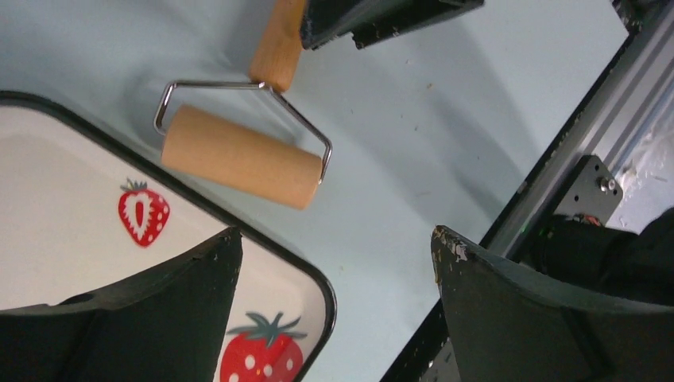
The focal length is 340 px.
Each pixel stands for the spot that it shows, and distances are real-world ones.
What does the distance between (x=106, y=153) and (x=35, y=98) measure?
0.044 m

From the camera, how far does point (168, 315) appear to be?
0.280ft

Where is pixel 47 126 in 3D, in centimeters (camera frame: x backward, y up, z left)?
(-20.1, 3.8, 17.3)

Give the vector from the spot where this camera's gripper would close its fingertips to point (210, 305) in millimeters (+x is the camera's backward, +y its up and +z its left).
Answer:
(37, -19, 41)

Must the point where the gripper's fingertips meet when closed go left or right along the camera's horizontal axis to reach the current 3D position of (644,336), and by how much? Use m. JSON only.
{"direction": "right", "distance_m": 0.045}

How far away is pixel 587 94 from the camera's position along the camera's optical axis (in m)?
0.346

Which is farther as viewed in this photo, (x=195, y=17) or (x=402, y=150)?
(x=402, y=150)

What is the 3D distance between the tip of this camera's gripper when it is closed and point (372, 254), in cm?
14.2

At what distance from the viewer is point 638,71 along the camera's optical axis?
367mm

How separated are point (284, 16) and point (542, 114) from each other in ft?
0.853

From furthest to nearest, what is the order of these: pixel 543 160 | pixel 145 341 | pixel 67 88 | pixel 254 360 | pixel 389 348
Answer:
1. pixel 543 160
2. pixel 389 348
3. pixel 254 360
4. pixel 67 88
5. pixel 145 341

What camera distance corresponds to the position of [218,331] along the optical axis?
0.395ft

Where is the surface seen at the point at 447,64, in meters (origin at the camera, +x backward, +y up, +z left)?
(-0.290, 0.108, -0.092)

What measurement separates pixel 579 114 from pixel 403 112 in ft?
0.667

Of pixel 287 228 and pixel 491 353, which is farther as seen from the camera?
pixel 287 228

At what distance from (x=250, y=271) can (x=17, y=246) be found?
139 mm

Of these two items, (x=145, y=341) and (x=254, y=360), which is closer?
(x=145, y=341)

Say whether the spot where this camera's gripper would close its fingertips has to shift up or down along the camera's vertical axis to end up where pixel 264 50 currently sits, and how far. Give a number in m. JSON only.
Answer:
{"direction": "up", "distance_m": 0.110}

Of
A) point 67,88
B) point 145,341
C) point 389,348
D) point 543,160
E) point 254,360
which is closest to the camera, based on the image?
point 145,341

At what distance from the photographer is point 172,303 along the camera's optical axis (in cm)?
8.7

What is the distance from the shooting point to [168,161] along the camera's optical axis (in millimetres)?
206

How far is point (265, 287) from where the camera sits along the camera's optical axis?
0.835 feet

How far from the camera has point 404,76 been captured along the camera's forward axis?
10.95 inches

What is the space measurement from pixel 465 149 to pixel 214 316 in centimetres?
25.7

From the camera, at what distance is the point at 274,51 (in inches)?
8.58

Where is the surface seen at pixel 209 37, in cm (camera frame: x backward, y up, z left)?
(-22.9, 10.3, 8.8)

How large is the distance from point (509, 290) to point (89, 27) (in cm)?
26.2
